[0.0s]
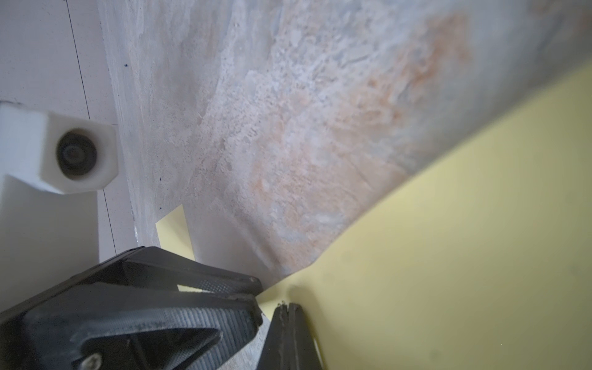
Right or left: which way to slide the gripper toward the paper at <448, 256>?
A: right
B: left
A: right
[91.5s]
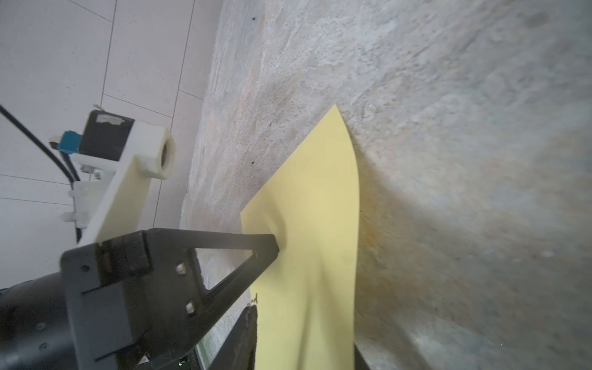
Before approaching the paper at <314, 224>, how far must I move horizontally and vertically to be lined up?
Right: 0.7 in, then up: 0.4 in
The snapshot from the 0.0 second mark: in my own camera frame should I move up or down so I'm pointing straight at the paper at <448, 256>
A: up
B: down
A: up
